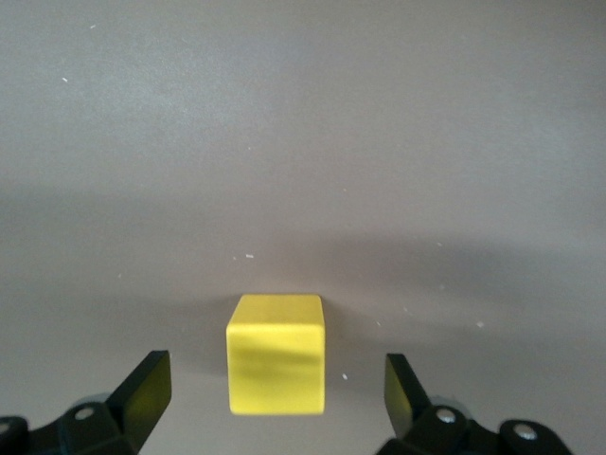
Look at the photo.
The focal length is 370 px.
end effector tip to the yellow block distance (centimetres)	2.6
